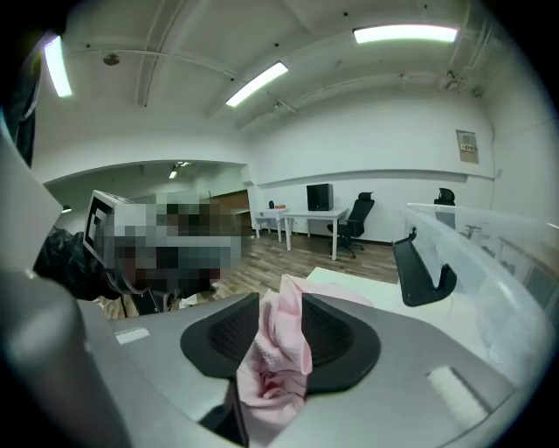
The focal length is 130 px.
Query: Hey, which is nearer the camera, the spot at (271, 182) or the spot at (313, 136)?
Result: the spot at (313, 136)
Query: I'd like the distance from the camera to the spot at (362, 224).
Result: 2.04 metres
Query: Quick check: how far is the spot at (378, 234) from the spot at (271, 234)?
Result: 2.66 metres
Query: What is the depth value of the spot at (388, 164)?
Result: 1.79 metres
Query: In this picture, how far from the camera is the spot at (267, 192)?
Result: 3.73 metres
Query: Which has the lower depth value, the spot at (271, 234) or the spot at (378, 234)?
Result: the spot at (378, 234)
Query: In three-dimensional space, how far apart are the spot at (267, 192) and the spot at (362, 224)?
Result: 2.62 metres
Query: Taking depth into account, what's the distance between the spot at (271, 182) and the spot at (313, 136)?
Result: 1.57 metres
